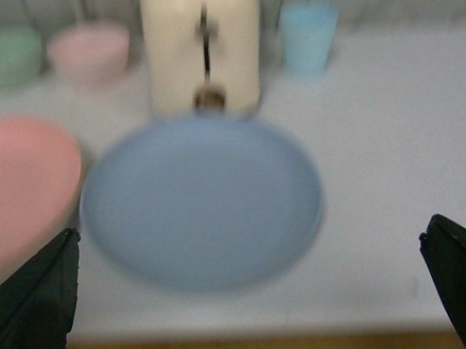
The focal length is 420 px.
Is the blue plate at (203, 202) positioned less than 65 centimetres from the arm's fingertips?

yes

